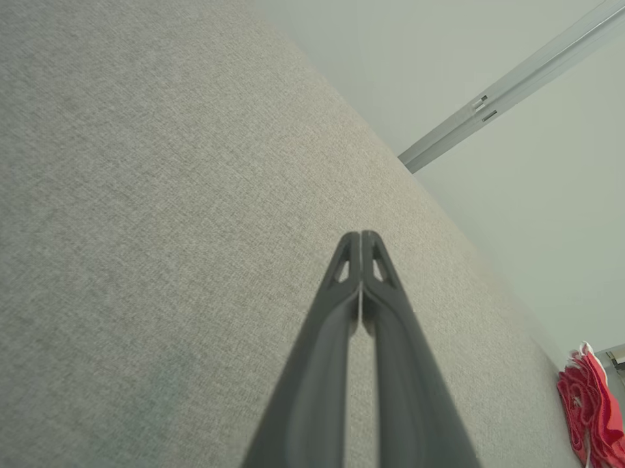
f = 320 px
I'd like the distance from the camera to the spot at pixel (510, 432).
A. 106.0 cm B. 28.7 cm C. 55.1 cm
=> B.
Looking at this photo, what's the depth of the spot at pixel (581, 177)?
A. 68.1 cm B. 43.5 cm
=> A.
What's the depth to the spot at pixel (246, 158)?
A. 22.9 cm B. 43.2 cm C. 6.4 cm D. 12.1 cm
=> A.
